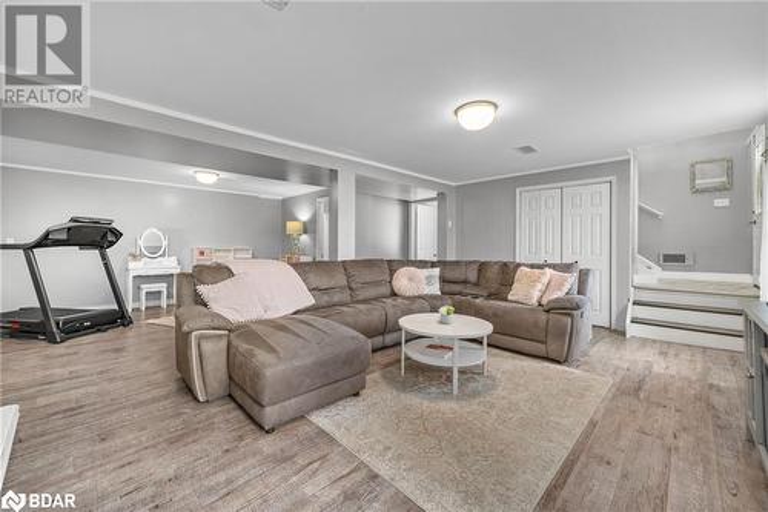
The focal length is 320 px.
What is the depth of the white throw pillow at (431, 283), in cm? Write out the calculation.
Endpoints: (430, 267), (432, 295)
Actual span ≈ 36.5 cm
Span in pixels = √((432 − 430)² + (295 − 267)²) = 28 px
Distance = focal length × actual span ÷ span in pixels = 320 × 36.5 ÷ 28 = 417.1 cm
